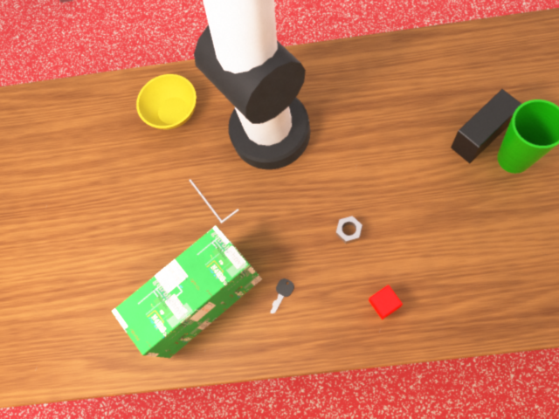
Measured in 3D, the distance from the nut at (352, 223) to the cube at (385, 302) is 12.0 centimeters.
Judging by eye, the box at (186, 296) is 61.7 centimeters from the camera.
Of the bowl at (167, 101) and the cube at (385, 302), the lower depth value goes to the cube.
As the crow flies, the box at (186, 296) to the bowl at (167, 101) is 34.4 centimeters.
Measured from the camera, the closer of pixel (466, 157) and pixel (135, 341) is pixel (135, 341).
Between pixel (542, 110) and pixel (264, 224), the one lying at greater depth is pixel (264, 224).
Pixel (102, 165) appears at a camera distance of 79.8 centimeters.
